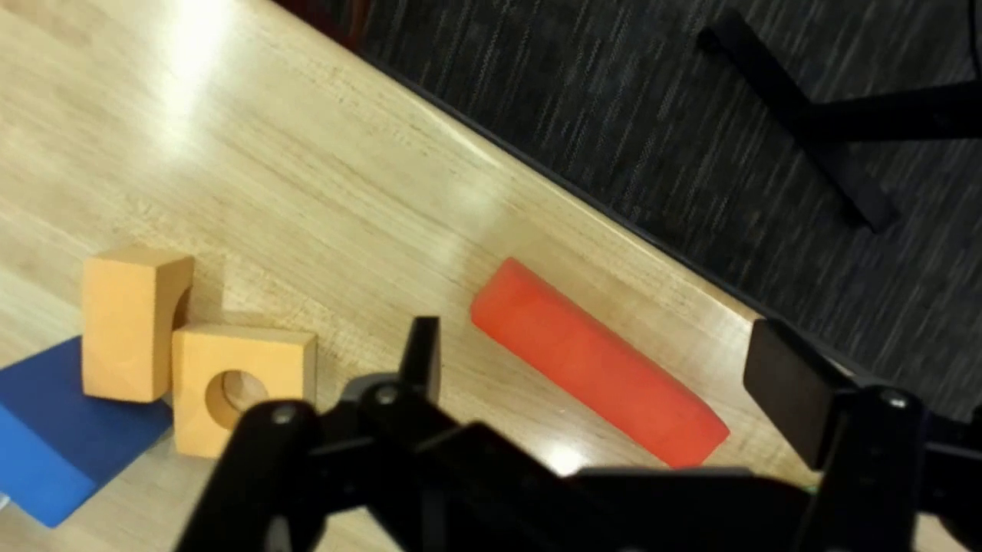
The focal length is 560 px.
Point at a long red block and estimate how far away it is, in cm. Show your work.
Position in the image: (598, 367)
Edges: (484, 284), (712, 452)
Span in the image = sqrt((712 - 484)^2 + (452 - 284)^2) = 283 px
True span: about 15.4 cm
Distance from the camera = focal length * true span / span in the image = 560 * 15.4 / 283 = 30.5 cm
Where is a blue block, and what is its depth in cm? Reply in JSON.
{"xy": [70, 429], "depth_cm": 28.3}
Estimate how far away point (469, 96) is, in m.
1.327
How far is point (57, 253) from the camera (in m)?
0.338
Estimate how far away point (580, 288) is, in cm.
33.0
